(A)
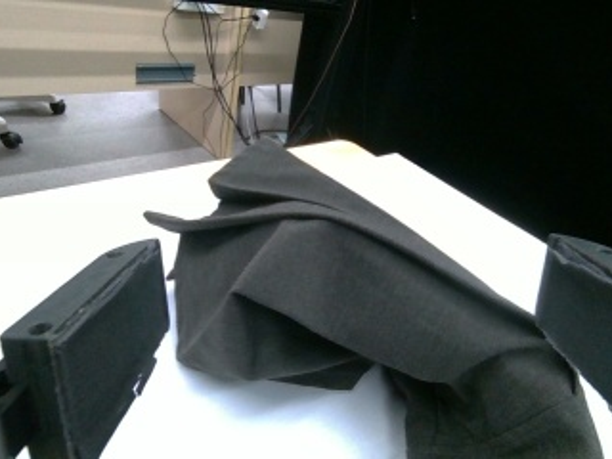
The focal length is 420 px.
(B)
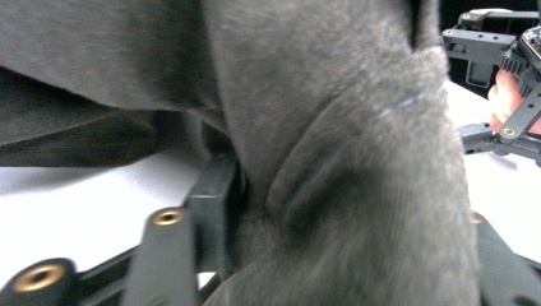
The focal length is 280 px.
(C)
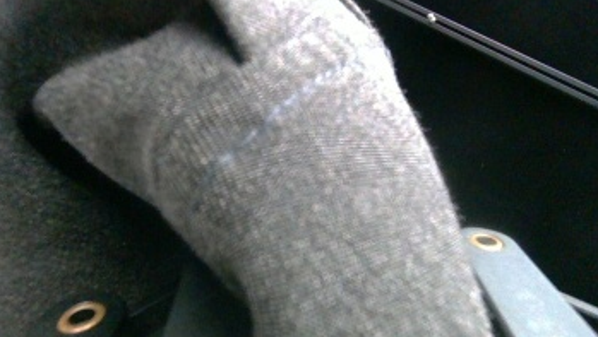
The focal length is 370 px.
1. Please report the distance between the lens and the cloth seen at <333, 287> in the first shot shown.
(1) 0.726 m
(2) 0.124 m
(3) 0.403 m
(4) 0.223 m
4
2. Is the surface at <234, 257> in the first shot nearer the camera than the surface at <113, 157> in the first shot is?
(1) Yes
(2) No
1
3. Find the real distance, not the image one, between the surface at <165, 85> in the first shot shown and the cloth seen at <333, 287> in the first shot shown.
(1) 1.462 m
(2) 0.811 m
1
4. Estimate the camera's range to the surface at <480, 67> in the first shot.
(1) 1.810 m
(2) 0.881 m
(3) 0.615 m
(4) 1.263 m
4
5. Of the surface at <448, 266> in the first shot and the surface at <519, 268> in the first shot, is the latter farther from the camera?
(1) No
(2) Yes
2
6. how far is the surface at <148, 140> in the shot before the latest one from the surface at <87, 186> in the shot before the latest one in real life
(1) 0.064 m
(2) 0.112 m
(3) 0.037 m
3
